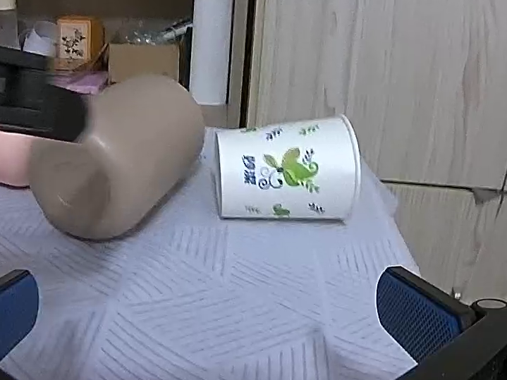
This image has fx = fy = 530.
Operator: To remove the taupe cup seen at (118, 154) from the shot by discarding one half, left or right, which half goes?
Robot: Left.
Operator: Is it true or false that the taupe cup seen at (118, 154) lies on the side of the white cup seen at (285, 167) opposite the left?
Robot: False.
